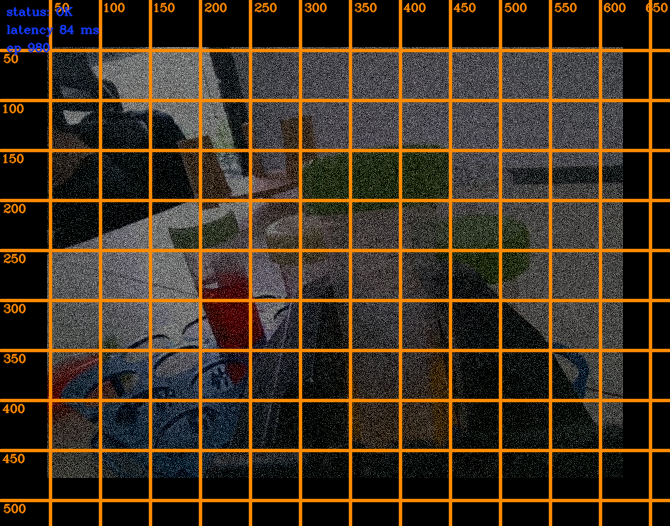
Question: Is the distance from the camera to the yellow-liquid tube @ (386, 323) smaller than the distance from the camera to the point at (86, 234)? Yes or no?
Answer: Yes

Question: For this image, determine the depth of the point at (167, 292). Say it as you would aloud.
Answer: Forty-one centimetres

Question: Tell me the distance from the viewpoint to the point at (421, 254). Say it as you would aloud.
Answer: Nine centimetres

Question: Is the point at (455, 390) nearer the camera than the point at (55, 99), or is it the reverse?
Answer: The point at (455, 390)

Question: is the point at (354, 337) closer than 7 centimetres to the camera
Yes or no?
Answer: No

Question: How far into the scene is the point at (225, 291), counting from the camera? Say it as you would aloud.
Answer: Twenty-one centimetres

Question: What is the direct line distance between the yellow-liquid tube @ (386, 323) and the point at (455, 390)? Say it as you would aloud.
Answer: Two centimetres

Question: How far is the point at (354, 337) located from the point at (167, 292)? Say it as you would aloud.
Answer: Thirty-six centimetres

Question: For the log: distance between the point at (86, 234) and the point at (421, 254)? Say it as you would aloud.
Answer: Ninety-four centimetres

